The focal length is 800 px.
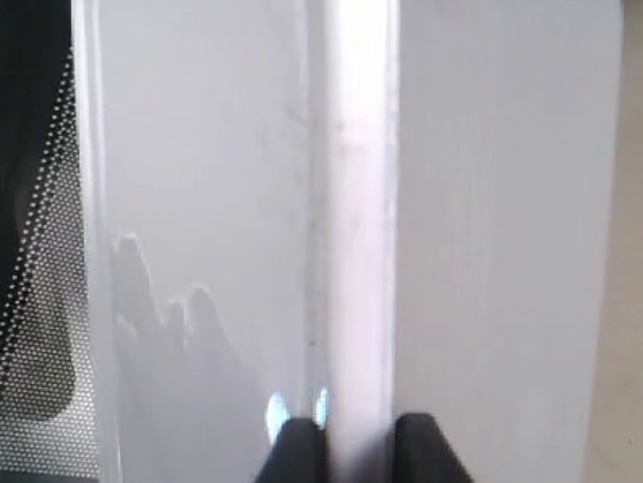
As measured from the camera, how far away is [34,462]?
361 millimetres

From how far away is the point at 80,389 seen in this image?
0.372 m

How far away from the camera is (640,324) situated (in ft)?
0.995

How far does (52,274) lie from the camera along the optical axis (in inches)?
14.46

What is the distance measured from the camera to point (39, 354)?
1.197 feet

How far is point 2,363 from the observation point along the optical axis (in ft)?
1.162

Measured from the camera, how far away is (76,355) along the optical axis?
14.60 inches

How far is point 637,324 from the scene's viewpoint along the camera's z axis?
0.304 m

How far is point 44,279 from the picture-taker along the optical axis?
36.5 centimetres
